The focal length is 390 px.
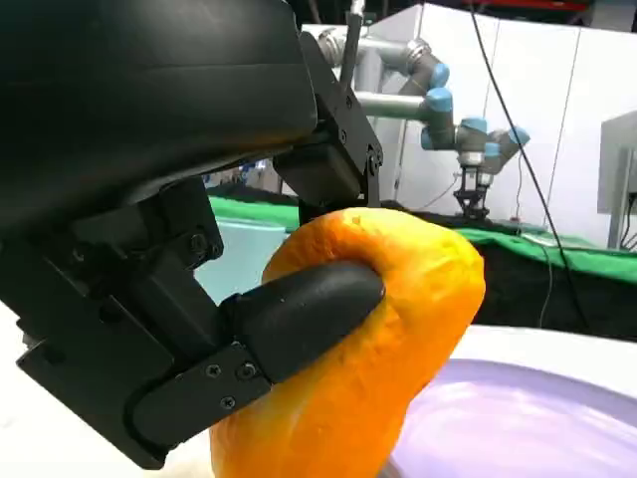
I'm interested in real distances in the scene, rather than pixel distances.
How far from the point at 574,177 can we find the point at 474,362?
1.99 meters

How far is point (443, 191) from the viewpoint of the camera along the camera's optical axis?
1772 mm

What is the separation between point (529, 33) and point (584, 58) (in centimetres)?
28.3

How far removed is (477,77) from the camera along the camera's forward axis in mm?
1763

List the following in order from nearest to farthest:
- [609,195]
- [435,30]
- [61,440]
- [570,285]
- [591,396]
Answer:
[61,440] → [591,396] → [570,285] → [609,195] → [435,30]

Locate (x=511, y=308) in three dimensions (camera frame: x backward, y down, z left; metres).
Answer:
(-0.754, 0.131, -0.361)

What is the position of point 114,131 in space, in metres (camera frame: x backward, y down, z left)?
(-0.057, -0.016, 0.030)

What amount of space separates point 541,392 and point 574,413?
0.02m

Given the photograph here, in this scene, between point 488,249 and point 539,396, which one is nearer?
point 539,396

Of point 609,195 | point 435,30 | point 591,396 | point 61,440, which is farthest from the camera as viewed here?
point 435,30

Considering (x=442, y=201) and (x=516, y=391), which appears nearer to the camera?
(x=516, y=391)

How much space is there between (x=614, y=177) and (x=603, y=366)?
121.4 centimetres

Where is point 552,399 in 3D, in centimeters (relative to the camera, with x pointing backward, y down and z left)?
(-25.9, 10.7, -15.3)

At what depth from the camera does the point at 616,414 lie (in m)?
0.24

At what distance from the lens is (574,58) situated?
1.81 meters

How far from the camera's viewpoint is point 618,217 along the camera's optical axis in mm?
1229

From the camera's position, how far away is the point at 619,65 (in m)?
1.79

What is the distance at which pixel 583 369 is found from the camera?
1.179 ft

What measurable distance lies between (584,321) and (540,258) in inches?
5.62

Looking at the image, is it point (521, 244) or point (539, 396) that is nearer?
point (539, 396)

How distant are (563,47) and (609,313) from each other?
1.63 metres

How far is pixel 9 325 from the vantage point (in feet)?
1.05

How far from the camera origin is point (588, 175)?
1.87 m
